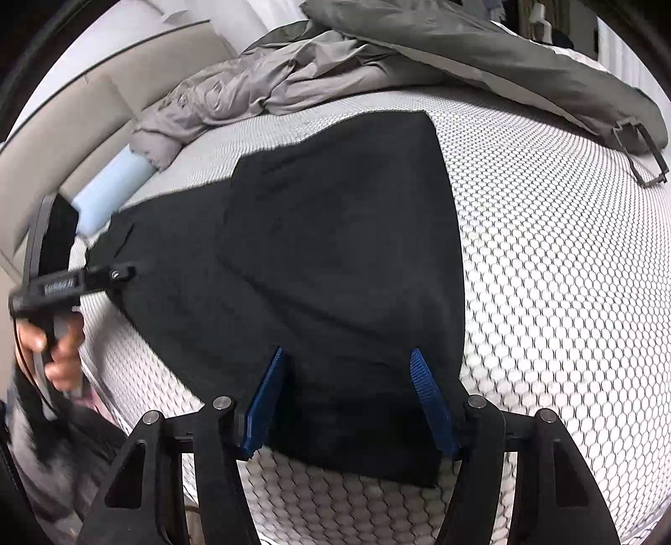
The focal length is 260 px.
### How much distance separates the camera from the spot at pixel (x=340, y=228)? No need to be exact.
21 centimeters

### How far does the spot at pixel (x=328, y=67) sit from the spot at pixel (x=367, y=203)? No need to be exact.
59 centimeters

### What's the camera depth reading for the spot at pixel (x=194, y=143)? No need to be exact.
72 centimeters

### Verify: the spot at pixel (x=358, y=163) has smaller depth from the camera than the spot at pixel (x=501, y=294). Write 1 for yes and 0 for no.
0

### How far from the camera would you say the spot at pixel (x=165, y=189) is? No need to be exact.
53 centimeters

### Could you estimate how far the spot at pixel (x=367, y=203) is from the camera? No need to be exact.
21 centimeters

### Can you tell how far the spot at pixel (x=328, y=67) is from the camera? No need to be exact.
50 centimeters

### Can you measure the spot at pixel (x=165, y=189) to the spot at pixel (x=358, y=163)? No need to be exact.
59 centimeters

